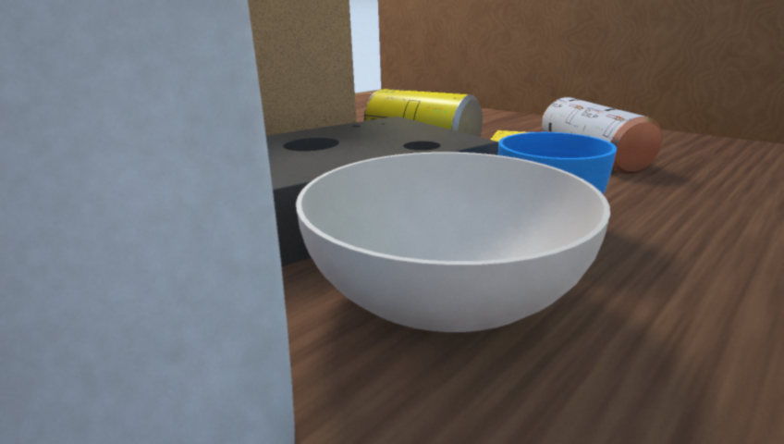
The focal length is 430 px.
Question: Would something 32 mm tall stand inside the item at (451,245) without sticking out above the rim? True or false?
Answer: True

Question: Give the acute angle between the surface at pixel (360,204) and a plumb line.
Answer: 25°

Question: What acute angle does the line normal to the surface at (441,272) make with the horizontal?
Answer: 2°

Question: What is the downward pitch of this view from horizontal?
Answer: 24°

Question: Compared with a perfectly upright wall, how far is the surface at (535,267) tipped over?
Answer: 2°

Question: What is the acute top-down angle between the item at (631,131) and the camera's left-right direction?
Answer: 80°

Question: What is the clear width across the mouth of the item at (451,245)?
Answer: 136 mm

